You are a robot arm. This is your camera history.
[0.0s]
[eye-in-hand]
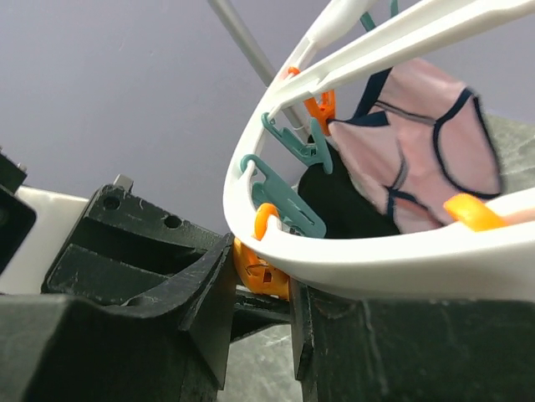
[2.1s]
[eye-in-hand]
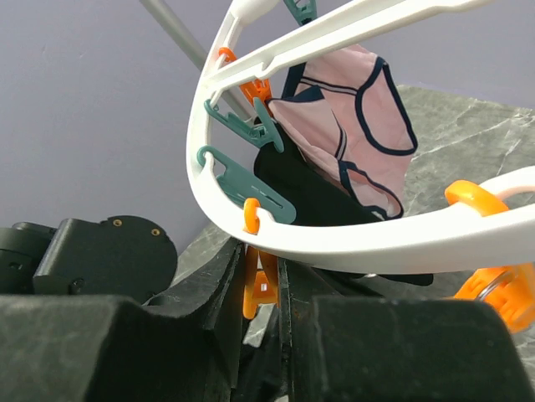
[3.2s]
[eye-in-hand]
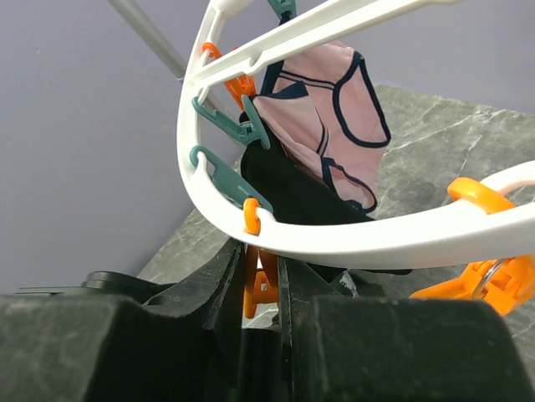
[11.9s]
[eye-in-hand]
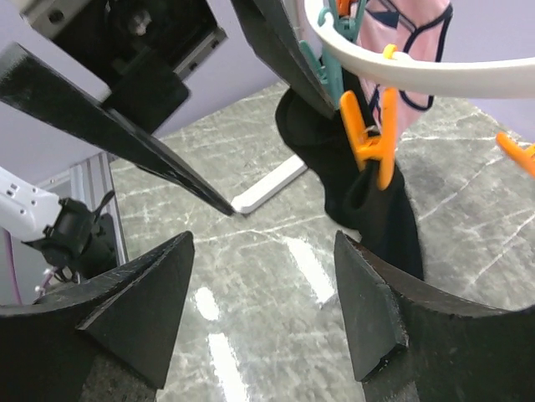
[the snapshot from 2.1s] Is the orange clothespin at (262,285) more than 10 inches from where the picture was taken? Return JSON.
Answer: {"answer": false}
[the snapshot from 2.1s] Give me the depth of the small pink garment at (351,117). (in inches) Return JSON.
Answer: {"answer_in": 9.2}
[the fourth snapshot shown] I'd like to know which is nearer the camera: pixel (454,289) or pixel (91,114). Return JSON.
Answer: {"answer": "pixel (91,114)"}
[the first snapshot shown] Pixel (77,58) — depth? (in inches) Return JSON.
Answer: {"answer_in": 22.5}
